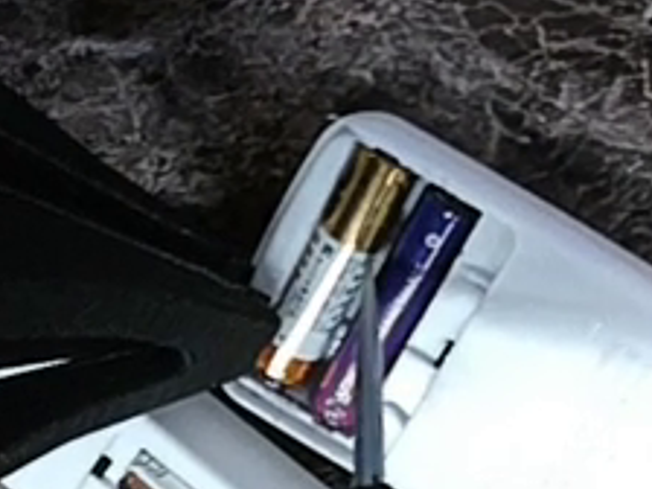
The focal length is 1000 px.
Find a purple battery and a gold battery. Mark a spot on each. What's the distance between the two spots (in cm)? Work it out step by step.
Purple battery: pixel (435, 228), depth ~ 15.0 cm
Gold battery: pixel (359, 225), depth ~ 15.3 cm
Difference in the image plane ~ 1.1 cm
Depth difference = 15.3 - 15.0 = 0.3 cm
Distance = sqrt(difference in the image plane**2 + depth difference**2) = sqrt(1.1**2 + 0.3**2) = 1.1 cm
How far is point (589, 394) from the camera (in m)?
0.15
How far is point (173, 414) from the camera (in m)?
0.17
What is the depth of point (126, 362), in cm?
14.8
